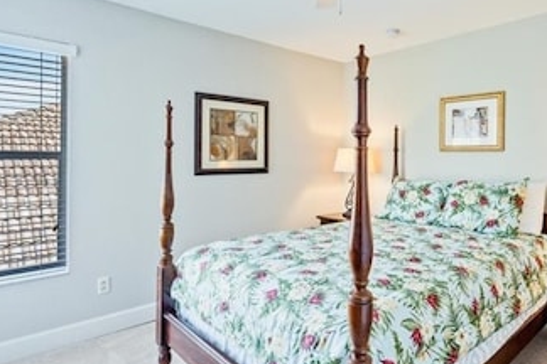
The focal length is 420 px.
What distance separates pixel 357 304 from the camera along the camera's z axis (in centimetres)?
137

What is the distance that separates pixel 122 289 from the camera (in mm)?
3663

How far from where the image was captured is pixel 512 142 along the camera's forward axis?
10.6 ft

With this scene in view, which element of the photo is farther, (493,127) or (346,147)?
(346,147)

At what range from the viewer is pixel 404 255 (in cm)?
238

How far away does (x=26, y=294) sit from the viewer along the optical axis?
329cm

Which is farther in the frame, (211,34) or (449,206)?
(211,34)

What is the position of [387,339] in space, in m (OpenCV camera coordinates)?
(0.42, 0.57, 1.51)

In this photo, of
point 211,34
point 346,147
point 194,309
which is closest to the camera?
point 194,309

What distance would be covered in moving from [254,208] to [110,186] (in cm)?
131

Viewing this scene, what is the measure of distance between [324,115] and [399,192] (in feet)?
4.95

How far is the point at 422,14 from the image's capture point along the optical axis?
3.17 meters

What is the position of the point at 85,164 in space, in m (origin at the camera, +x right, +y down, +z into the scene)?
(-1.30, -0.15, 3.43)

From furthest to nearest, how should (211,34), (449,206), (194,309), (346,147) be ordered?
(346,147)
(211,34)
(449,206)
(194,309)

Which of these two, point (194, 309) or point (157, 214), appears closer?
point (194, 309)

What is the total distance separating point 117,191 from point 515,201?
3.02m

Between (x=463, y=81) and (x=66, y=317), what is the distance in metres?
3.68

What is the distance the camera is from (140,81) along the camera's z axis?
362 cm

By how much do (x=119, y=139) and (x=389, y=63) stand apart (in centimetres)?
268

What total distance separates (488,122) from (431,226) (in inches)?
42.9

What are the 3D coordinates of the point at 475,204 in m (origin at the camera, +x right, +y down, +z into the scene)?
(1.57, 0.18, 3.04)

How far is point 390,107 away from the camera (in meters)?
4.33

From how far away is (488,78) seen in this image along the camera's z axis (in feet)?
11.1
